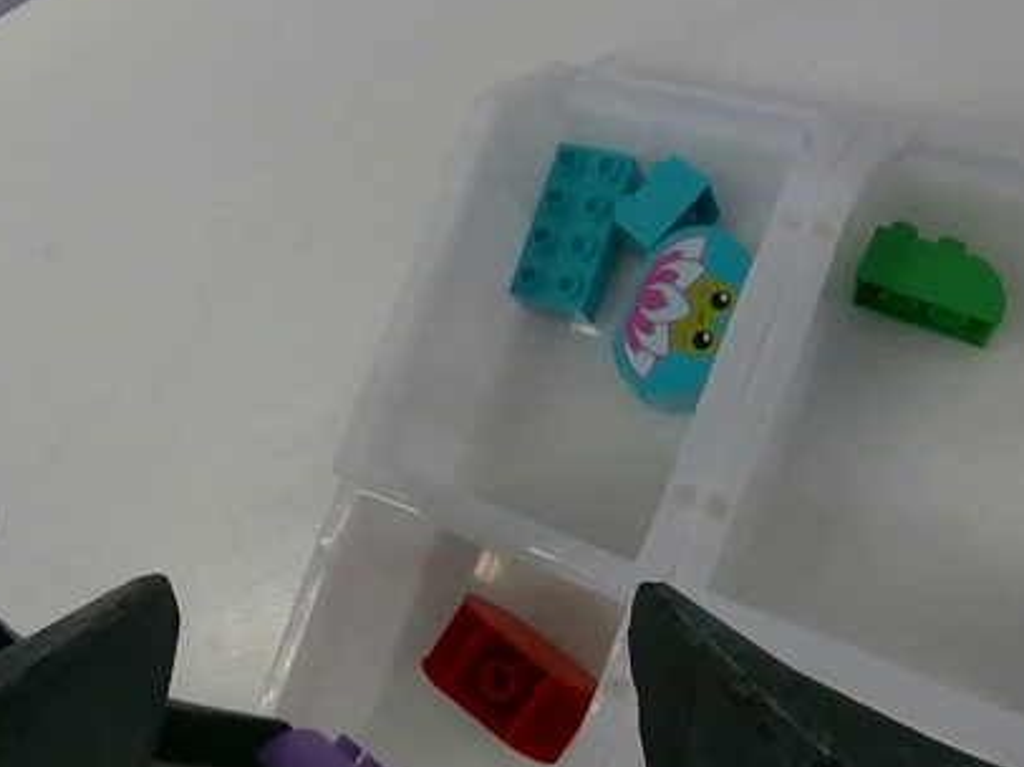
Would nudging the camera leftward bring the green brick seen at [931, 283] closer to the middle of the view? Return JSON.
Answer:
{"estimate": "no"}
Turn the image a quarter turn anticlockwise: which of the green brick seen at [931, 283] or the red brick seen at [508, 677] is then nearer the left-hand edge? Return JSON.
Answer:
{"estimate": "the green brick"}
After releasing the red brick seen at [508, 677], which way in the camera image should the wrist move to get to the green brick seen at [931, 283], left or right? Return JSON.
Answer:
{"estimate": "right"}
